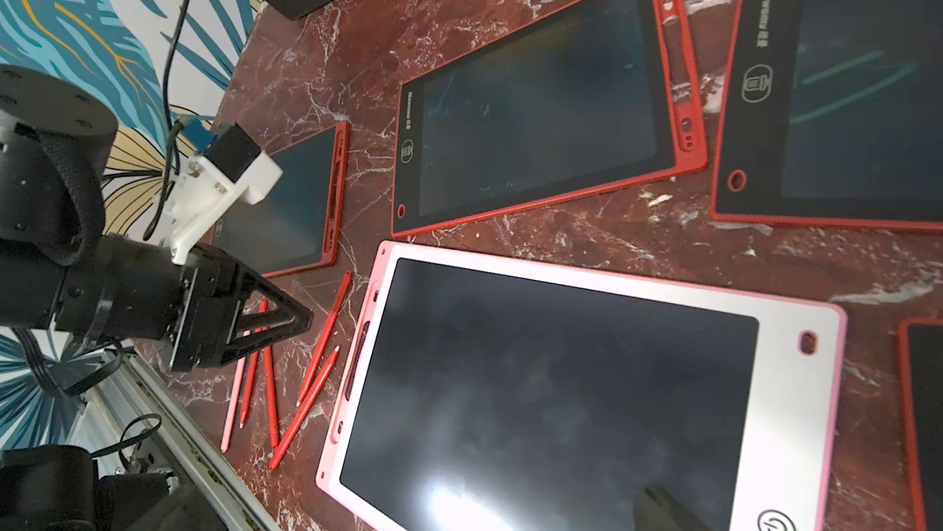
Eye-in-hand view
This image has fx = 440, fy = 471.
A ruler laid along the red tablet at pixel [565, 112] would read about 22.3 centimetres.
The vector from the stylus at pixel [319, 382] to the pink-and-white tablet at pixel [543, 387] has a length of 19.3 centimetres.
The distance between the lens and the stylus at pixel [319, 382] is 36.9 centimetres.
